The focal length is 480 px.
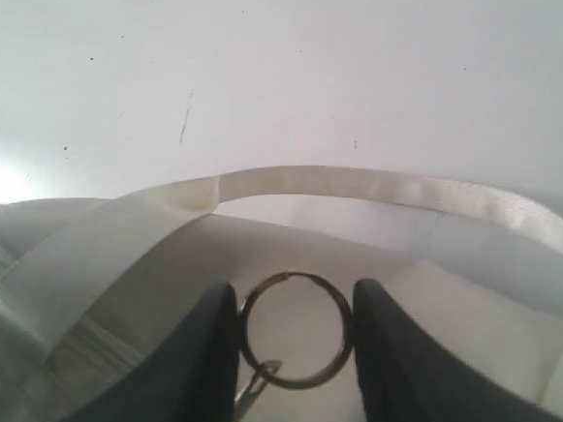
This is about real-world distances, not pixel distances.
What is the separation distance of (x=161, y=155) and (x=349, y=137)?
15.4cm

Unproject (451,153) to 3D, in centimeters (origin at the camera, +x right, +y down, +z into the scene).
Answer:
(9.5, -3.2, 26.7)

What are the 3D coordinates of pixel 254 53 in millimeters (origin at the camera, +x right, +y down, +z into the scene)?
(-20, -117, 351)

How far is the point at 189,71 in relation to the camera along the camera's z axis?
378 millimetres

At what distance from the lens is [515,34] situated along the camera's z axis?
26.6cm

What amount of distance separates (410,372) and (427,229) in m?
0.19

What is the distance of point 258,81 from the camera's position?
343 millimetres

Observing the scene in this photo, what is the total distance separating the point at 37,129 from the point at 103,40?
0.342 ft

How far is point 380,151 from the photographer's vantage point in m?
0.29

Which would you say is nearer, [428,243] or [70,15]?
[428,243]

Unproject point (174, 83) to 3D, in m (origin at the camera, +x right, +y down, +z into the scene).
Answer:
(-0.086, -0.103, 0.382)

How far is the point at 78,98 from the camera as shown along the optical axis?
434 millimetres

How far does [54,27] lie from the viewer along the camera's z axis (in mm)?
481

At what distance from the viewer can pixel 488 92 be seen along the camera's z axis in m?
0.27

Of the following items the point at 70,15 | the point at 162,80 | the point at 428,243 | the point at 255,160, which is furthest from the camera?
the point at 70,15

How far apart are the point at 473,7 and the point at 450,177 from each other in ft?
0.35

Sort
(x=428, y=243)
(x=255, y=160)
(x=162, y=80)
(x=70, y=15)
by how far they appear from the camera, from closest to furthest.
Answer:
(x=428, y=243) → (x=255, y=160) → (x=162, y=80) → (x=70, y=15)

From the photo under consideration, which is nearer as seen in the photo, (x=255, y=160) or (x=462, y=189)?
(x=462, y=189)

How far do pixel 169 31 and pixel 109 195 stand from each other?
0.481 feet

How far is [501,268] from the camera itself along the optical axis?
0.23 meters

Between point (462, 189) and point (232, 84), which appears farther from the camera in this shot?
point (232, 84)

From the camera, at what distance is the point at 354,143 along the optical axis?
0.30m

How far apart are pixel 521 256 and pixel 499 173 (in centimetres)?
4.8
